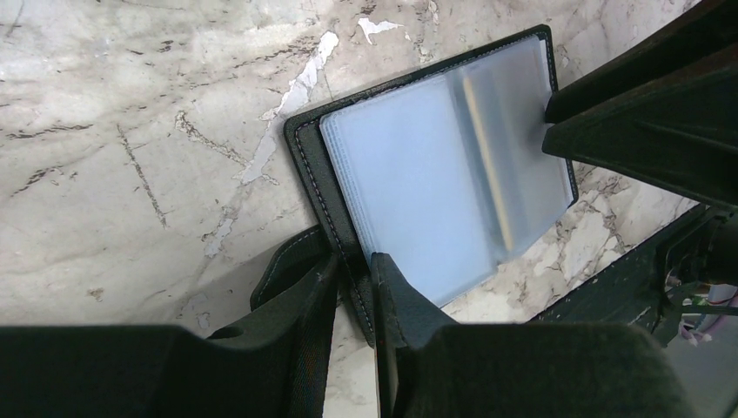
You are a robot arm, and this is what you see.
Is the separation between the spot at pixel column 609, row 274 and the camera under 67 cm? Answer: Yes.
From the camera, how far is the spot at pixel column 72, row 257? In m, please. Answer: 0.107 m.
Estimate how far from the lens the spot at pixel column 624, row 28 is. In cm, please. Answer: 24.3 cm.
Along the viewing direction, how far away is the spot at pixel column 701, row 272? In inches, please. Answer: 14.2 in.
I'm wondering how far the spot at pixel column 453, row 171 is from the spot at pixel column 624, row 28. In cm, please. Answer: 18.0 cm.
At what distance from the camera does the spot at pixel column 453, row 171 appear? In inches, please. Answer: 6.6 in.
